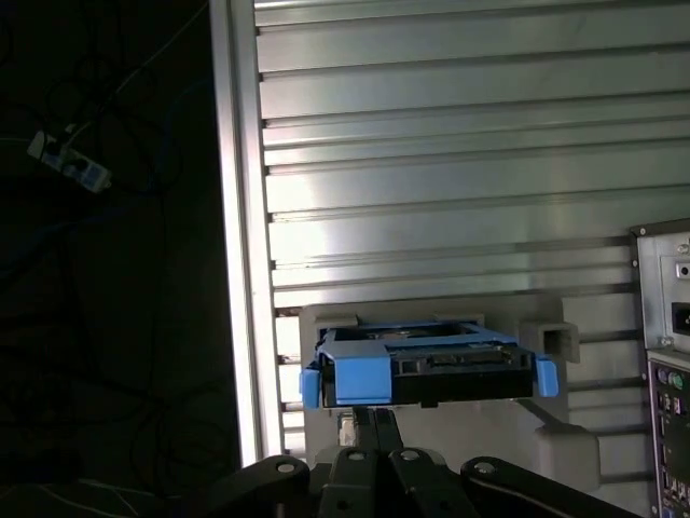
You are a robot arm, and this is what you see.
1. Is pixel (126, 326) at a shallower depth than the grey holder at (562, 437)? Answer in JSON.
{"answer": false}
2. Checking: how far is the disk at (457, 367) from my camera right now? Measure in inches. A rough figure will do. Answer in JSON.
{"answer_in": 8}
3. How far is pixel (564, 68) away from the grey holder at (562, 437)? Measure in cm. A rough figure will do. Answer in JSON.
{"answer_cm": 30}
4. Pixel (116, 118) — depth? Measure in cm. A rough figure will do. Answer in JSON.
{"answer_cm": 117}
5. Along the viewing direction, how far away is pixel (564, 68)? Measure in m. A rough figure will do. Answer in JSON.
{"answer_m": 0.35}
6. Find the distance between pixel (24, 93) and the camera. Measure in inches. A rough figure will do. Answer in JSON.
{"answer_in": 45}
